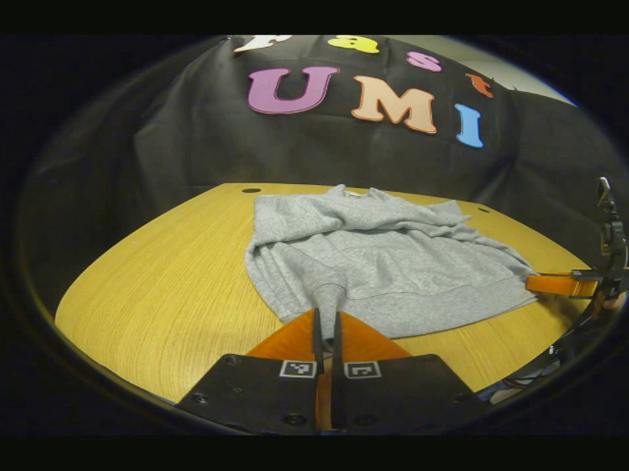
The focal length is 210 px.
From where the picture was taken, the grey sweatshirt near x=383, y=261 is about 8.7 inches away.
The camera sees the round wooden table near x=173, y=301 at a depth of 5.8 inches.
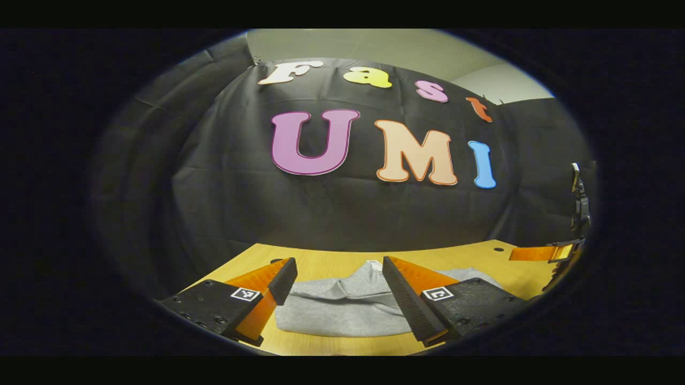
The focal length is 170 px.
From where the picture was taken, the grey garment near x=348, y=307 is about 10.0 inches away.
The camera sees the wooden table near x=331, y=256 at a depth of 21.0 inches.
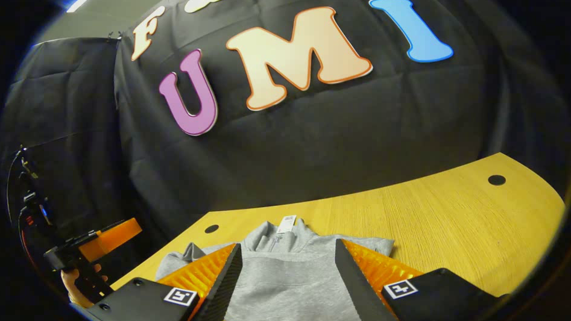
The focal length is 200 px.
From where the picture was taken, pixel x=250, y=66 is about 19.9 inches away.
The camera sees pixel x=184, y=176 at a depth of 29.3 inches.
